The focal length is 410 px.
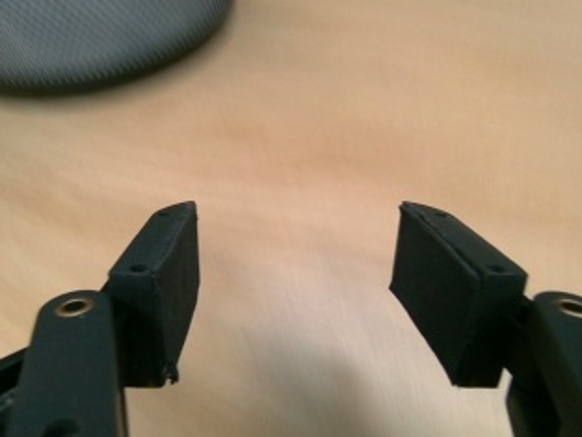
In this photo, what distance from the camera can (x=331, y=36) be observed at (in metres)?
0.236

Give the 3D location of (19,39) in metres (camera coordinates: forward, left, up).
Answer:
(0.172, 0.122, 0.080)

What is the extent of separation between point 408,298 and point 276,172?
9.4 centimetres

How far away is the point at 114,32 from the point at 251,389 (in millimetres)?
170

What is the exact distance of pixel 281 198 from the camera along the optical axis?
166mm

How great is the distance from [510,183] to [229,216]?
0.390 feet

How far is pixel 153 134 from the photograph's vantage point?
0.606 feet

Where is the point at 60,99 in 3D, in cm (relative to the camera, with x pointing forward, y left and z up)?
(19.6, 11.6, 6.0)

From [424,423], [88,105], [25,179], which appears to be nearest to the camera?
[424,423]

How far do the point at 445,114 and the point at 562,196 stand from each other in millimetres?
62

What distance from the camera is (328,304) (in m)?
0.141

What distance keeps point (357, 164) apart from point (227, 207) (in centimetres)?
6.0

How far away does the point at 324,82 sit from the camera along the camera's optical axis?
0.211 meters

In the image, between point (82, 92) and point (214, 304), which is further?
point (82, 92)

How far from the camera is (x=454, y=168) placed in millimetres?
179

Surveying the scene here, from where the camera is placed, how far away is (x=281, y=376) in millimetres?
126

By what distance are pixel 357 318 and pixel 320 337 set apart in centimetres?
1.5

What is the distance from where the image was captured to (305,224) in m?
0.160

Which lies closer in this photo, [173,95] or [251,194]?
[251,194]

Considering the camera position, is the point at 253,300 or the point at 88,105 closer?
the point at 253,300

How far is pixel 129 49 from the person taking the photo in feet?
0.635

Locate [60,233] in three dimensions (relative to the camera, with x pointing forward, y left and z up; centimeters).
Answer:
(15.2, 9.0, -0.6)

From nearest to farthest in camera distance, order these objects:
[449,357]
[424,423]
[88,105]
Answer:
[449,357], [424,423], [88,105]
